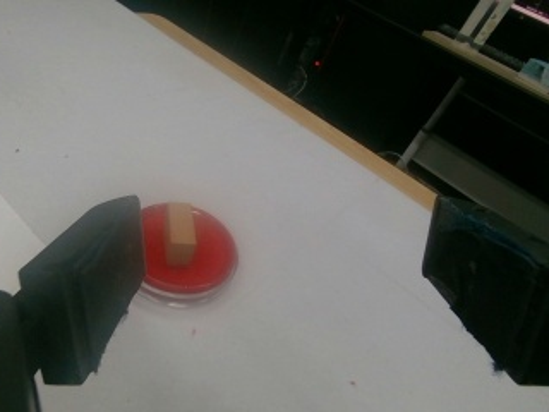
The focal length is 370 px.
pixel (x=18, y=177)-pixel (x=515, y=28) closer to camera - pixel (x=18, y=177)
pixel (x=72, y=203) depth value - 252 mm
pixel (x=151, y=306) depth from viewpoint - 217 mm
